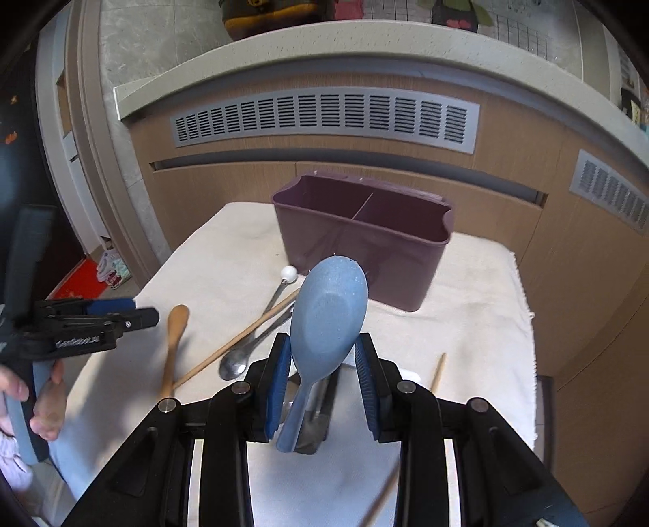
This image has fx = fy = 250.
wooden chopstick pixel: (x=234, y=340)
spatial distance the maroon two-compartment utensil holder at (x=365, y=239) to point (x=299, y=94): 27.3 centimeters.
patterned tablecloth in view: No.
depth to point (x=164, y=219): 63.2 centimeters.
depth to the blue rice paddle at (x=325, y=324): 10.8 centimeters.
